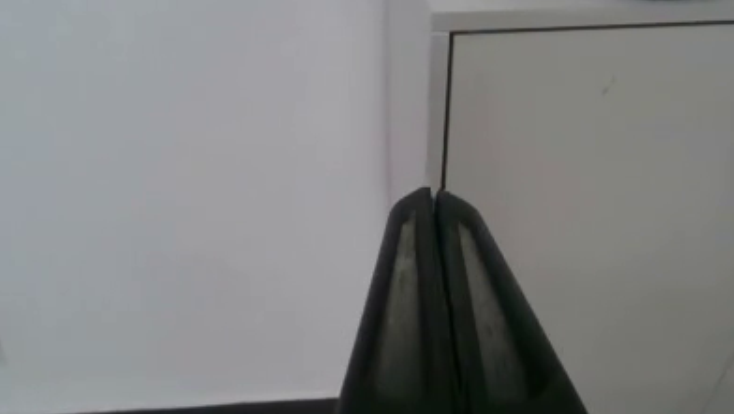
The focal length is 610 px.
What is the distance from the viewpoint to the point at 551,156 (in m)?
0.271

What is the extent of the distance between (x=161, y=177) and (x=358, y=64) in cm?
19.5

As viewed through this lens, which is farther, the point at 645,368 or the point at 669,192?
the point at 645,368

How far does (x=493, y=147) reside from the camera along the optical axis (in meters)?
0.264

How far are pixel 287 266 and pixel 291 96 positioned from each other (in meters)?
0.179

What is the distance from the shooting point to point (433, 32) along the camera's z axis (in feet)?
0.764

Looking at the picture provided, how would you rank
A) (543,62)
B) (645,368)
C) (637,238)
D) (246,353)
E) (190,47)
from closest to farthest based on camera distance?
(543,62)
(637,238)
(645,368)
(190,47)
(246,353)

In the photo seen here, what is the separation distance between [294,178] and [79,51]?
19.1 centimetres

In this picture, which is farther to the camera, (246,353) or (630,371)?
(246,353)

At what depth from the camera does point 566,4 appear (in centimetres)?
23.6

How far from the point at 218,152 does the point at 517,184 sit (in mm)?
309

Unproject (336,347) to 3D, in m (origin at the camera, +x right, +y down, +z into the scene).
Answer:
(-0.034, 0.156, 0.668)

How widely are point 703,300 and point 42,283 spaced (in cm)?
56.2

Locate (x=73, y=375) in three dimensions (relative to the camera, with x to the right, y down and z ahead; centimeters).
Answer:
(-32.3, 18.6, 66.7)

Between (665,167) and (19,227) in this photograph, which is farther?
(19,227)

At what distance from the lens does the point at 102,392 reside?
2.249ft

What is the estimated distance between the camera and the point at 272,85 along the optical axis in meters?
0.484

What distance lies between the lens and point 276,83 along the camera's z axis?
1.585ft

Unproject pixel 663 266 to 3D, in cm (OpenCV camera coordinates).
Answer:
(16.0, 3.2, 32.2)

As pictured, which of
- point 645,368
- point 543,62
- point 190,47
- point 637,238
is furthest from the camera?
point 190,47

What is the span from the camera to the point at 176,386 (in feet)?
2.265

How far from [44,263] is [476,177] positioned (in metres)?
0.466

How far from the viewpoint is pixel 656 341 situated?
362 millimetres
